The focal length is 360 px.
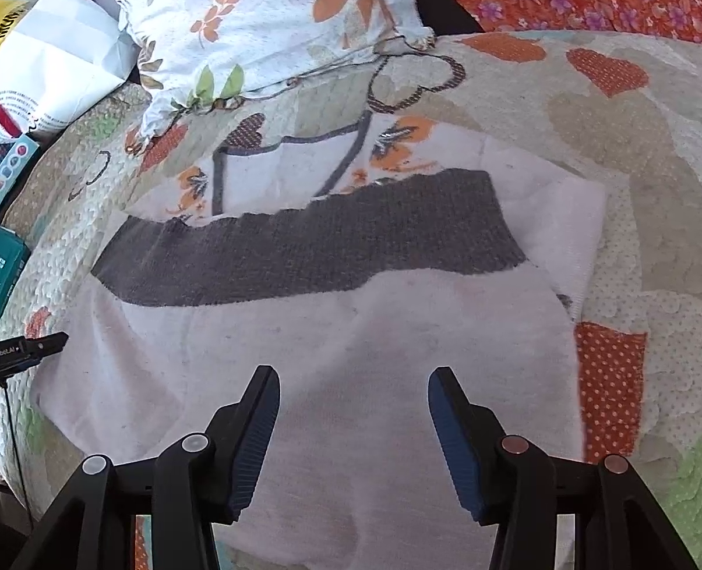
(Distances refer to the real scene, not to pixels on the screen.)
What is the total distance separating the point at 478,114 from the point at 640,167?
13.7cm

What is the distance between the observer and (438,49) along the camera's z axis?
0.32 meters

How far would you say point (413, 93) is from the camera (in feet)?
0.96

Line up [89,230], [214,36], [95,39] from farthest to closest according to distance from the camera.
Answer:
[95,39]
[89,230]
[214,36]

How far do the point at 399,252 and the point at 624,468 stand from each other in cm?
14.8

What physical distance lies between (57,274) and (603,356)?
0.58m

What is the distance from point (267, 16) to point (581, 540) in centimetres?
47.4

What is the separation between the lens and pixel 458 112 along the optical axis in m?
0.26

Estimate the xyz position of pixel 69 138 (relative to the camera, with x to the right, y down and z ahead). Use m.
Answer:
(-0.598, -0.308, 0.537)

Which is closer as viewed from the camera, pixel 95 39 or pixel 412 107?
pixel 412 107

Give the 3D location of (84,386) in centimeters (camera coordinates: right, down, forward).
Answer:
(-24.1, 9.3, 24.9)

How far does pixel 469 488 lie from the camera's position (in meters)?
0.07

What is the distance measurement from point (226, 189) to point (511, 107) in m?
0.27

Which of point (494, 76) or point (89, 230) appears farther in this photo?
point (89, 230)

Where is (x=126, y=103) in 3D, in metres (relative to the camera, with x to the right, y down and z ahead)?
(-0.492, -0.394, 0.597)

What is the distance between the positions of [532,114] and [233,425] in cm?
29.0

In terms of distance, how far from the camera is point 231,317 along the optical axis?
0.20m

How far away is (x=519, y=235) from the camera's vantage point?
17.7cm

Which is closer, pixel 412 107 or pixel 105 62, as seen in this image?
pixel 412 107

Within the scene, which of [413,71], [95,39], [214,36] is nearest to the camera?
[413,71]

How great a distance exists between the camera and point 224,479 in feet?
0.22

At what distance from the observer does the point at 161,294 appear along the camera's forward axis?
238 mm

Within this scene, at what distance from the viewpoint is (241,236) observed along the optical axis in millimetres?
239
